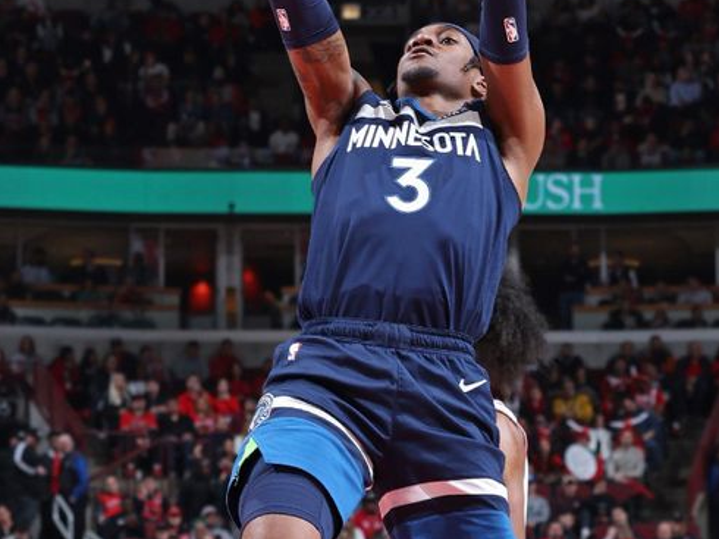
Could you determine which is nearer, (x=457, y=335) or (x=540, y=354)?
(x=457, y=335)

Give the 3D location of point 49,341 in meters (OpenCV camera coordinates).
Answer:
(-4.68, 1.08, 30.68)

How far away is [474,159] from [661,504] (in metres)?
20.9

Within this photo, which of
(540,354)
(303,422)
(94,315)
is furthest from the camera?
(94,315)

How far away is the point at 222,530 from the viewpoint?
2194 cm

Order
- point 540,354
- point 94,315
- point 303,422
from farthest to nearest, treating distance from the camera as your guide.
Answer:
point 94,315, point 540,354, point 303,422

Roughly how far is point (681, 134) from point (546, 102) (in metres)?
2.34

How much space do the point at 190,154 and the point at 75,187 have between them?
6.32 ft

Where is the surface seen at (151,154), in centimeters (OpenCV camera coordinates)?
(-332, -183, 3234)

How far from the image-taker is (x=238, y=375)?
92.5 feet

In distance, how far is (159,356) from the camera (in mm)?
30392

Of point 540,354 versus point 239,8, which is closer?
point 540,354

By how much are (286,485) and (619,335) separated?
1022 inches

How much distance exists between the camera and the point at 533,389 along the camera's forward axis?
85.4 ft

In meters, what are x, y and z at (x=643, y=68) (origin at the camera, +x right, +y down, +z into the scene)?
(4.71, -3.33, 33.40)

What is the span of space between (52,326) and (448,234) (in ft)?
83.4

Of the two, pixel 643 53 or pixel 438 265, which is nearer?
pixel 438 265

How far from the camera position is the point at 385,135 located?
18.6 feet

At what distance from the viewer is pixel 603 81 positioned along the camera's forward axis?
3320cm

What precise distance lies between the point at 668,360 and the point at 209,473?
24.8 feet

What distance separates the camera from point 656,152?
3216cm

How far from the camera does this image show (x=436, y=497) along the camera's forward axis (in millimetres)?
5314

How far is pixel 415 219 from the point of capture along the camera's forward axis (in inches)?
213
